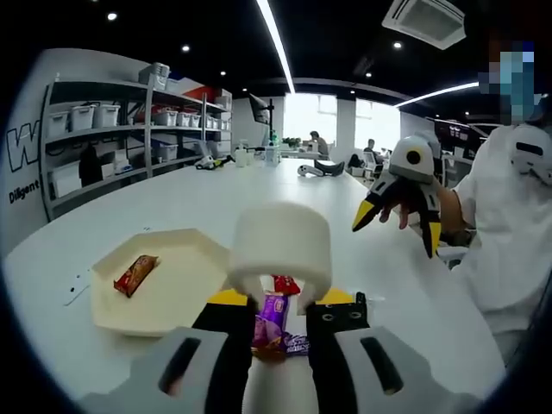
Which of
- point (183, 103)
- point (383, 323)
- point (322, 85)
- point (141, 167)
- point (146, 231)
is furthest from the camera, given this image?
point (322, 85)

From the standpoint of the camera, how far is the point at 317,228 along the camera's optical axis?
7.6 cm

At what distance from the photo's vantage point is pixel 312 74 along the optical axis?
151.30 inches

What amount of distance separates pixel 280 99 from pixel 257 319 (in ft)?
19.642

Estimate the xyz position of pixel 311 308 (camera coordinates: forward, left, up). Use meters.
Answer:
(0.082, -0.016, -0.052)

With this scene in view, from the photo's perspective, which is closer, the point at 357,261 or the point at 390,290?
the point at 390,290

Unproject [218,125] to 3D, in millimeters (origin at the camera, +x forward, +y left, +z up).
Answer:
(3706, 1401, 1859)

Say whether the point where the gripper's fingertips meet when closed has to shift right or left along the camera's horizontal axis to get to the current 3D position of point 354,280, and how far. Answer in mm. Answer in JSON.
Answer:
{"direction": "right", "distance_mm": 100}

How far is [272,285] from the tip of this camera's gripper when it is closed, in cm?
9.5

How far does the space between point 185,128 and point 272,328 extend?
10.439 feet

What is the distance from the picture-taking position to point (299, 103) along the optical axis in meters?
5.001

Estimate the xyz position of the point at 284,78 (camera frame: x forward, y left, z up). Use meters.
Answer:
(4.034, -0.111, 3.444)

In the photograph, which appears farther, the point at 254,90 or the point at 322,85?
the point at 254,90

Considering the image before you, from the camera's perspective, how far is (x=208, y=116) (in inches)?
126.41

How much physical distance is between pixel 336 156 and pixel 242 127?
117.70 inches

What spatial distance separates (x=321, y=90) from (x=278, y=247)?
5.901 metres

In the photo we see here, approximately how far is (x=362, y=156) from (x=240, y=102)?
412.8cm

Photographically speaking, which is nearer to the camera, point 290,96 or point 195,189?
point 195,189

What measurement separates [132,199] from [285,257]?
0.701m

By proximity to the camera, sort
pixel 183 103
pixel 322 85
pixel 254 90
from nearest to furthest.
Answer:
1. pixel 183 103
2. pixel 322 85
3. pixel 254 90

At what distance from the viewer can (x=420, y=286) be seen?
0.181 meters

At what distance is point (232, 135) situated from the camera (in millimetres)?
5046

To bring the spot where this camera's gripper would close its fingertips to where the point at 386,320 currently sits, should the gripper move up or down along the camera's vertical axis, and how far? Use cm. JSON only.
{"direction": "down", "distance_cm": 7.3}

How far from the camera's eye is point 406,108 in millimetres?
4316

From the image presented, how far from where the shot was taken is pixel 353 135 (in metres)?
5.055

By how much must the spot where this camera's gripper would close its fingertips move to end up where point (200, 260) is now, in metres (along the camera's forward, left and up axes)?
(0.112, 0.111, -0.027)

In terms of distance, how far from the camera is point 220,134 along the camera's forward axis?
4115 mm
